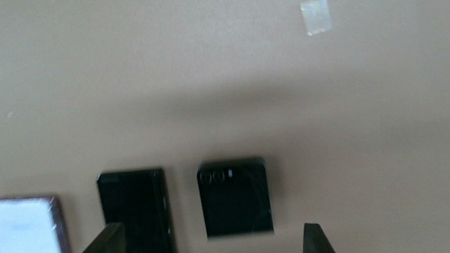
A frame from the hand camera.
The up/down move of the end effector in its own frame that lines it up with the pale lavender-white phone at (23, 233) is eight centimetres down.
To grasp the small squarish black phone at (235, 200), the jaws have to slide right.
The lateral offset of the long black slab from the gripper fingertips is nine centimetres to the left.
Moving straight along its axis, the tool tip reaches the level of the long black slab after sixteen centimetres.
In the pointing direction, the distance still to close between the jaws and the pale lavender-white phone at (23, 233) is sixteen centimetres.
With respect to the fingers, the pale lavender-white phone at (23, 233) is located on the left.
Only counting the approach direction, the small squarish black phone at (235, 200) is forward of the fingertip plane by fourteen centimetres.
